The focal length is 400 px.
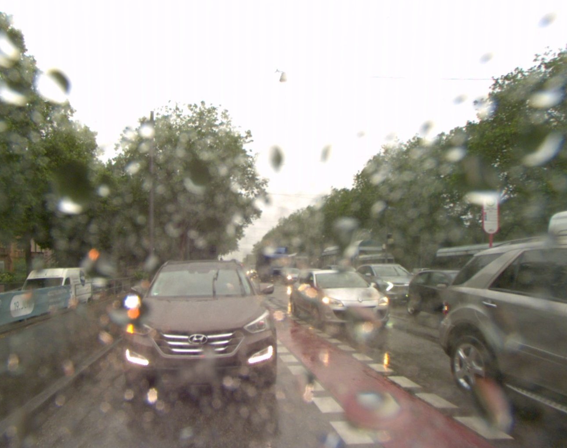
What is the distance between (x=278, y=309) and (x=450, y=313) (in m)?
10.8

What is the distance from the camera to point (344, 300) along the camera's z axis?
32.0 ft

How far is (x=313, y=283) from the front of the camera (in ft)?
37.4

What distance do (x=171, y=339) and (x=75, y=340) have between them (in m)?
5.06

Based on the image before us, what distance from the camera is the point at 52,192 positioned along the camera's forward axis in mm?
26409

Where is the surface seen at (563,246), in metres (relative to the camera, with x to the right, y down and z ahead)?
(4.68, 0.45, 7.88)

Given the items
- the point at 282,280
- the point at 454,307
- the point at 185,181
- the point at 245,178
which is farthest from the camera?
the point at 245,178

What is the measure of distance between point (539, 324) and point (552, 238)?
16.0 ft

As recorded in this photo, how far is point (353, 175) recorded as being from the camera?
81649 mm

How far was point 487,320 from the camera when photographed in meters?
4.56

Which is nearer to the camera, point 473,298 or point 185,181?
point 473,298

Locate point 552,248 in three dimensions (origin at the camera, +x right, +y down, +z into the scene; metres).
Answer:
(4.63, 0.50, 8.07)

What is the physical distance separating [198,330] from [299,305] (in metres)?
7.69

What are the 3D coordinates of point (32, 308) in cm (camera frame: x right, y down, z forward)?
(-649, 211, 913)

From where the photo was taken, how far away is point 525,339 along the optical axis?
4002mm

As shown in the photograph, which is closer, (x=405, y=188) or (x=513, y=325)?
(x=513, y=325)

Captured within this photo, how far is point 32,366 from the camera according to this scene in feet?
18.6

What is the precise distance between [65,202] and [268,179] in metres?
22.5

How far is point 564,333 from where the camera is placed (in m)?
3.66

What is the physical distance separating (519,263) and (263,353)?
2754 millimetres

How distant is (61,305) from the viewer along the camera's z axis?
11142mm

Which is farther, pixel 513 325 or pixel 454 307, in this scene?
pixel 454 307

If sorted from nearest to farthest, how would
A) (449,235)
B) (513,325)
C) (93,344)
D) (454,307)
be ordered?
(513,325)
(454,307)
(93,344)
(449,235)
